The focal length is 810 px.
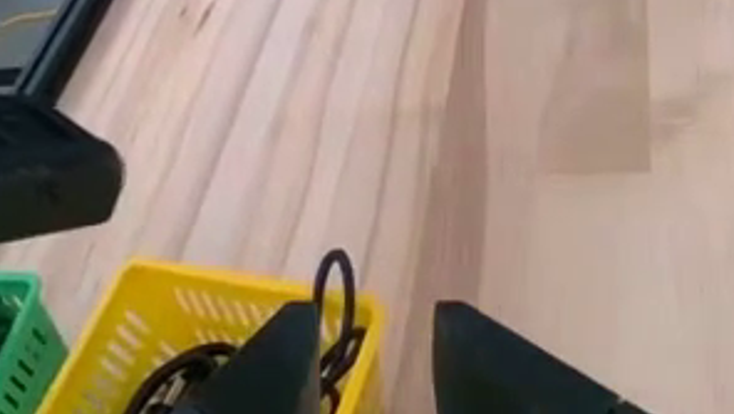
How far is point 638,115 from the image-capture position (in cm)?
36.2

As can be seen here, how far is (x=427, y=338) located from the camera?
0.322 metres

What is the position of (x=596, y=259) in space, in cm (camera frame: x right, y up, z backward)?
(9.0, -2.1, -32.4)

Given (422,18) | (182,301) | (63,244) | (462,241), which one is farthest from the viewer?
(422,18)

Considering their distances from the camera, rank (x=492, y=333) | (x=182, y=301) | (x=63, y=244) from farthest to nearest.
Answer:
(x=63, y=244) > (x=182, y=301) > (x=492, y=333)

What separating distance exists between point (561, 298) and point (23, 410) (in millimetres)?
214

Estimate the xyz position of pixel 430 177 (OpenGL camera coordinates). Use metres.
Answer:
(0.028, 0.014, -0.373)

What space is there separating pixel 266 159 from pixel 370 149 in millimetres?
55

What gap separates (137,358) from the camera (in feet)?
1.027

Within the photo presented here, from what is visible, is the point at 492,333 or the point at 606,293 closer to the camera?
the point at 492,333

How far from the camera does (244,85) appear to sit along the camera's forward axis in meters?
0.448

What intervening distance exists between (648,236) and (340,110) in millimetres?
166

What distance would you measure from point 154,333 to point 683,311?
201mm

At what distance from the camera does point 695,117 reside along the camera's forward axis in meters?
0.353

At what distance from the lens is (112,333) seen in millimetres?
303

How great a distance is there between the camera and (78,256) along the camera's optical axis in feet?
1.315

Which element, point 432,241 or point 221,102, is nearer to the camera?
point 432,241

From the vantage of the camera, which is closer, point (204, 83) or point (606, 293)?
point (606, 293)

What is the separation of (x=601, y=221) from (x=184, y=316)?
0.172 metres

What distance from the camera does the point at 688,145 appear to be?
1.134 ft

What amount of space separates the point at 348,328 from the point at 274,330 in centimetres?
17.5

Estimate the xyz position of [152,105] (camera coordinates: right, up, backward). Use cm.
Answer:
(-12.6, 5.9, -46.1)

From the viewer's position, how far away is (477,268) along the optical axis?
335mm
